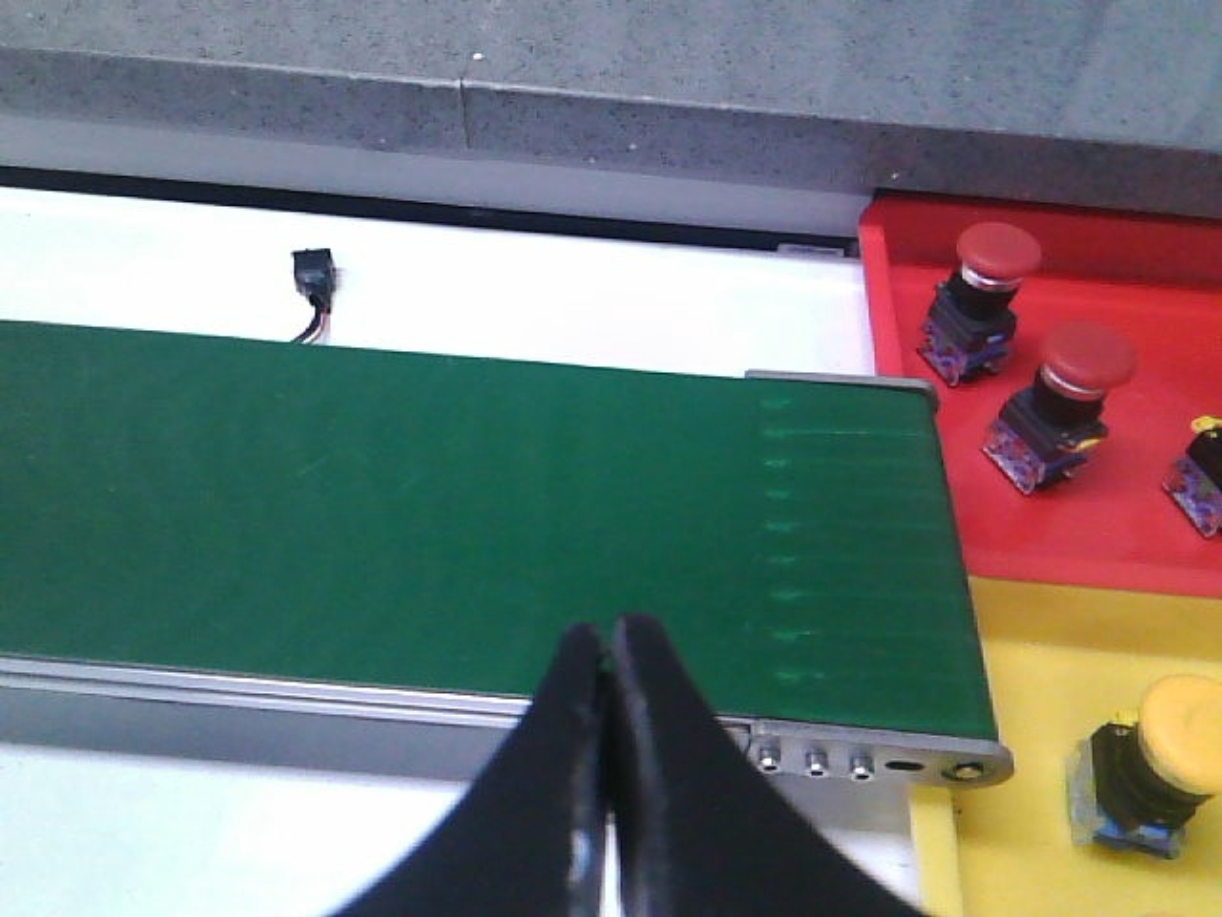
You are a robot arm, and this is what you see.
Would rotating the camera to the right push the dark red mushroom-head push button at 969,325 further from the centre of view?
no
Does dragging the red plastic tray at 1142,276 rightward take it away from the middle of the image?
yes
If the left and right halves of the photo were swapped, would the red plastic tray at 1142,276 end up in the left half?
yes
